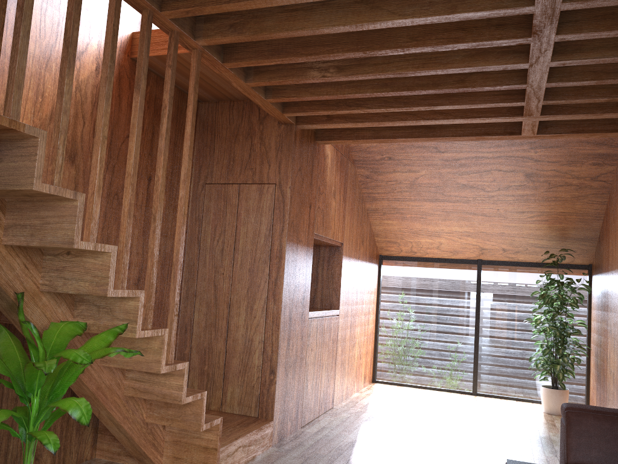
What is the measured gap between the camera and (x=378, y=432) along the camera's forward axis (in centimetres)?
425

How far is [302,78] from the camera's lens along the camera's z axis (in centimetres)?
305

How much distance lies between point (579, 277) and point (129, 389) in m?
5.01

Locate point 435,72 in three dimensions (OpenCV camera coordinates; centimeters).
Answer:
(62, -86, 284)

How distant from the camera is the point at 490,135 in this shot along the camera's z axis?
3.89 metres

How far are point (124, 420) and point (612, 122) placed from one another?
357 centimetres

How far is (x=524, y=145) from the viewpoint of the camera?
4772 mm

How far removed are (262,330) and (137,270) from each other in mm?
952

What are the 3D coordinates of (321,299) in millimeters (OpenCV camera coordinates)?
(35, 624, 5197)

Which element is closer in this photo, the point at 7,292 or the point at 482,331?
the point at 7,292

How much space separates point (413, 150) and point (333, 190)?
926mm

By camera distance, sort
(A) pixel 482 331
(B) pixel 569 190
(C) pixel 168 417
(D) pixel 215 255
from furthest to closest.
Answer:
1. (A) pixel 482 331
2. (B) pixel 569 190
3. (D) pixel 215 255
4. (C) pixel 168 417

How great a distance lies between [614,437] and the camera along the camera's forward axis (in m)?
2.73

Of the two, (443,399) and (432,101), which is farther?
(443,399)

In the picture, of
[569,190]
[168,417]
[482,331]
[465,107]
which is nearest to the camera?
[168,417]

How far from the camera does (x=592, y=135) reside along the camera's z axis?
3706 mm

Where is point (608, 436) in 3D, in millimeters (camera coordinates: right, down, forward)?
(1485, 1029, 2737)

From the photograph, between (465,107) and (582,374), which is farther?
(582,374)

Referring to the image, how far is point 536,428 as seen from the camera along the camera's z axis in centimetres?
475

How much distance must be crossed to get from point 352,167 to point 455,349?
2548mm

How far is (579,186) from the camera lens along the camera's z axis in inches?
197

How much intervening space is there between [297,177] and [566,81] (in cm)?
191

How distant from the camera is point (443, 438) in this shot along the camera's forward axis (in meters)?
4.22
